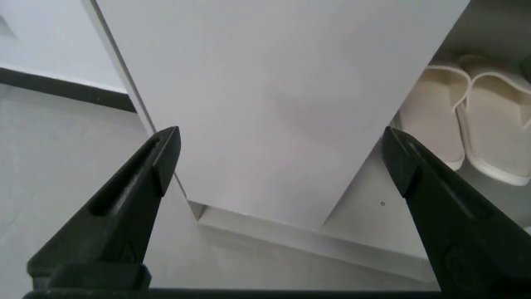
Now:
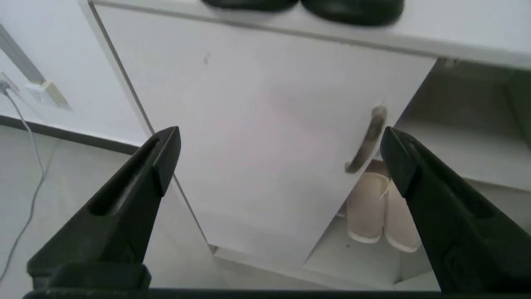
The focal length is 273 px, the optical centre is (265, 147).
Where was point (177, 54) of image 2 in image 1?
out of view
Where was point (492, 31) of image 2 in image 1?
out of view
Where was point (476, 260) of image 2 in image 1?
on the gripper
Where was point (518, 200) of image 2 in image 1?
out of view
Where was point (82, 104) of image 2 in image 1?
[27, 26]
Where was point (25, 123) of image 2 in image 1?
out of view
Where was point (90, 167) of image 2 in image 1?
[47, 121]
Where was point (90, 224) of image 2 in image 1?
on the gripper
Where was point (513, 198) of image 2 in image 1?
out of view
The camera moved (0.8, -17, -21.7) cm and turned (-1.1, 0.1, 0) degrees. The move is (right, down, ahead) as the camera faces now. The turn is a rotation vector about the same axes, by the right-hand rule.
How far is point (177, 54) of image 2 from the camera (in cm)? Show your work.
In image 1: out of view, so can't triangulate
Estimated depth ≈ 24.1 cm
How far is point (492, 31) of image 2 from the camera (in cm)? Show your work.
In image 1: out of view, so can't triangulate
Estimated depth ≈ 20.3 cm
